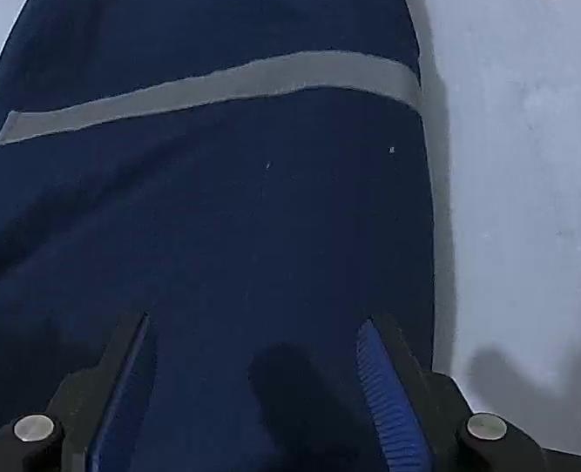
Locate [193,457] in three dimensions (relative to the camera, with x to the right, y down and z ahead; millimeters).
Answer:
(-30, 72, 161)

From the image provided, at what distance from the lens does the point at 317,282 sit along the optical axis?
0.595 ft

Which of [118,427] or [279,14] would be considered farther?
[279,14]

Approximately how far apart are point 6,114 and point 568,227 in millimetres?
283

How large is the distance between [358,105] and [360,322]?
8.9 cm

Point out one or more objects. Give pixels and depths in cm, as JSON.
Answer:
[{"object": "folded navy garment", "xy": [189, 217], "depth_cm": 20.3}]

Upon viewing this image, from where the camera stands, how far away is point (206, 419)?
0.17m

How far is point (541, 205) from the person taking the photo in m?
0.23

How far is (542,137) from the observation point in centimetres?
25.0

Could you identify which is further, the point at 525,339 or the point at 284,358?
the point at 525,339

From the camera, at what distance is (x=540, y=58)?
28.0 centimetres

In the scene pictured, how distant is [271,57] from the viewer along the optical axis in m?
0.23

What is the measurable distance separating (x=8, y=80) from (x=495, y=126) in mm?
265

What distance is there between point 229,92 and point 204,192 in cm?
4.9

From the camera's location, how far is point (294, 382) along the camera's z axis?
0.17 metres

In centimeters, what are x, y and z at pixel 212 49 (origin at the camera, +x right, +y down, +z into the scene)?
(-3.6, -8.8, 24.2)

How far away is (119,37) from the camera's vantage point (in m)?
0.27

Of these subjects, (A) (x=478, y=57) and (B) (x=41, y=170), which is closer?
(B) (x=41, y=170)
